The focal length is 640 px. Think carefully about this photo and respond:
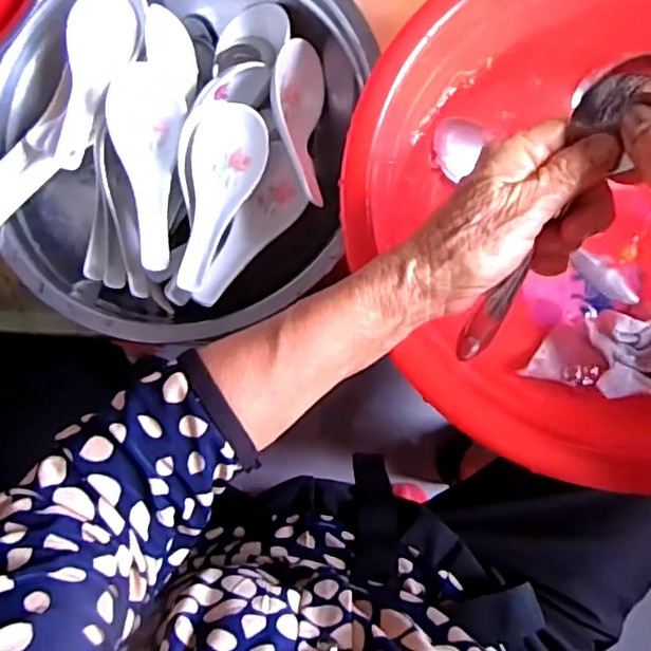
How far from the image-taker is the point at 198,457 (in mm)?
305

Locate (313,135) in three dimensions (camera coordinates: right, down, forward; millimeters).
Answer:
(-8, -128, 432)

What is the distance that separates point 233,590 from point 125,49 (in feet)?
1.13

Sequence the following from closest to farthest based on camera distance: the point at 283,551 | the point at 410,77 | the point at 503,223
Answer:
1. the point at 503,223
2. the point at 410,77
3. the point at 283,551

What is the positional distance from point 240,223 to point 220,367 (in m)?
0.14

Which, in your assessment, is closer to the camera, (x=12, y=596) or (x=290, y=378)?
(x=12, y=596)

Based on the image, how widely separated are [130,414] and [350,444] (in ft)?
2.06

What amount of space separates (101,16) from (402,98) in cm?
20.8

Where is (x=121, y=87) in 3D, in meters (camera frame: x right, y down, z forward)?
(-0.128, -0.149, 0.399)

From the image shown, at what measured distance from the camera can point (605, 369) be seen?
37.9cm

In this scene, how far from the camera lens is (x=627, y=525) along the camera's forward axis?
483 millimetres

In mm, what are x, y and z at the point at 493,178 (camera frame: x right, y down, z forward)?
(76, -67, 291)

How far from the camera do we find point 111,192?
410 millimetres

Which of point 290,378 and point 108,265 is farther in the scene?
point 108,265

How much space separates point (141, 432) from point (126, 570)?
0.200 feet

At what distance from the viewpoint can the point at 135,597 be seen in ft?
0.97

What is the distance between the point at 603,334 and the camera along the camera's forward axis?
38.2cm

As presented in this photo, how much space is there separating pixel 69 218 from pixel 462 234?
298 mm

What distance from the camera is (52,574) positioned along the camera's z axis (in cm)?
26.0

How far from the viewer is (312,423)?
903 mm

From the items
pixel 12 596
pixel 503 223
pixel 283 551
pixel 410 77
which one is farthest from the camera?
pixel 283 551

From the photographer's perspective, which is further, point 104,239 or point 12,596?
point 104,239

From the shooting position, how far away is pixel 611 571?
488 millimetres
